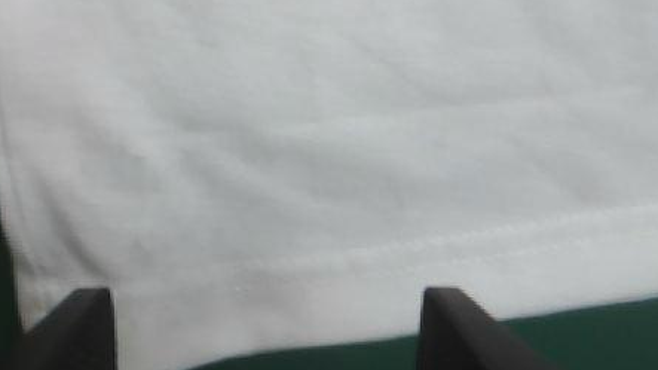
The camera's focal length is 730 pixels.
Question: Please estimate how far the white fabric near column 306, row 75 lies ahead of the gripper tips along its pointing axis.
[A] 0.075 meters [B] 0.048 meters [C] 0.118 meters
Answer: B

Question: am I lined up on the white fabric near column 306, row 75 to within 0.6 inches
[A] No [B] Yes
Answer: A

